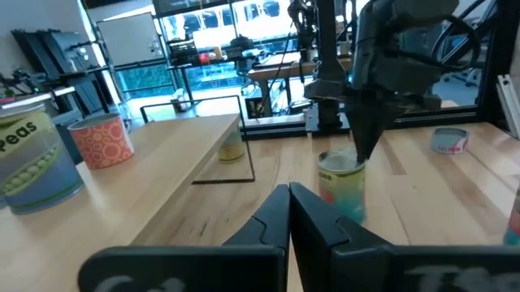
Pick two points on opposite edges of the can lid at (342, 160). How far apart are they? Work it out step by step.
Physical size ≈ 5.2 cm
Endpoints: (318, 160), (356, 160)
Size in the image = 356 − 318 = 38 px
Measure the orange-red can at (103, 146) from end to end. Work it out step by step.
Physical size ≈ 6.9 cm
Endpoints: (92, 117), (111, 165)
Size in the image = √((111 − 92)² + (165 − 117)²) = 52 px
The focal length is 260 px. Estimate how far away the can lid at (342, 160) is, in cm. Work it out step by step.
Depth = focal length × physical size / size in the image = 260 × 5.2 / 38 = 35.6 cm
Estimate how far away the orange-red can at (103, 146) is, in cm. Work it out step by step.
Depth = focal length × physical size / size in the image = 260 × 6.9 / 52 = 34.5 cm
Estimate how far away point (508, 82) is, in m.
0.559
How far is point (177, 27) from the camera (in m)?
3.668
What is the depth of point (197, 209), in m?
0.480
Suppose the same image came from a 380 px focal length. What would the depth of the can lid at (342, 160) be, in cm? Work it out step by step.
Depth = focal length × physical size / size in the image = 380 × 5.2 / 38 = 52.0 cm
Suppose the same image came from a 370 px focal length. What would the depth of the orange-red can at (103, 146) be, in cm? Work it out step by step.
Depth = focal length × physical size / size in the image = 370 × 6.9 / 52 = 49.1 cm
